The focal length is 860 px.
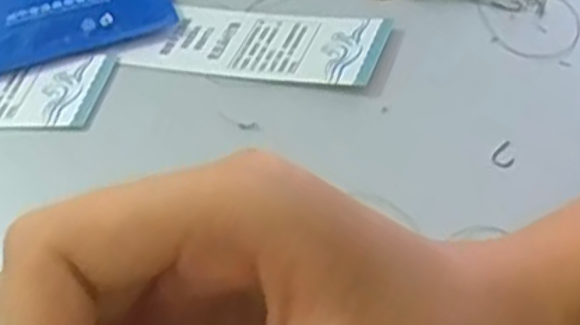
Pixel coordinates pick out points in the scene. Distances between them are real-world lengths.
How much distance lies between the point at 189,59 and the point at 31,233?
21.5 centimetres

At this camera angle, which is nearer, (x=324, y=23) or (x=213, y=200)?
(x=213, y=200)

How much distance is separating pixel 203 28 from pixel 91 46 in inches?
1.90

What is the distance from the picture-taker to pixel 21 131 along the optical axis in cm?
33.5

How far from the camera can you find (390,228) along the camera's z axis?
0.562 feet

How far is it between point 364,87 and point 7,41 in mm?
157

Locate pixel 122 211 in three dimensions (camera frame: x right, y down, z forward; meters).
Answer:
(-0.030, 0.009, 0.154)

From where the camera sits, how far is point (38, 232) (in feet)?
0.503

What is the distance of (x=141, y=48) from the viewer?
1.208ft

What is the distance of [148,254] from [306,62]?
201 millimetres

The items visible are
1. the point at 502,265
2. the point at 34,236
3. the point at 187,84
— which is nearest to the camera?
the point at 34,236

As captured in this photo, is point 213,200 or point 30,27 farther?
point 30,27

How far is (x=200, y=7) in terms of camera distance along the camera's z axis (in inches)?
15.35

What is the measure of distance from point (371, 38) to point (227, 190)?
0.206 m

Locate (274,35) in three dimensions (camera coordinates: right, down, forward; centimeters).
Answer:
(-0.6, -5.4, 36.4)

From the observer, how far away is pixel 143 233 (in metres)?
0.154

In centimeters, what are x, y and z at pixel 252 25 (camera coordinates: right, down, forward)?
(-1.6, -6.0, 37.2)

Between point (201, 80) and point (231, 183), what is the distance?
0.655 feet

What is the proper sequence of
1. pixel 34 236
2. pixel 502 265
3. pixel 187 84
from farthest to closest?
pixel 187 84
pixel 502 265
pixel 34 236

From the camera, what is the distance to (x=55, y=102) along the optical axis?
1.139ft

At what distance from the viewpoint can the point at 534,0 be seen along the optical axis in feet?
1.187

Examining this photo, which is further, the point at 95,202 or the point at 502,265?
the point at 502,265

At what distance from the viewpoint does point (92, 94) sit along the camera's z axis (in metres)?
0.346
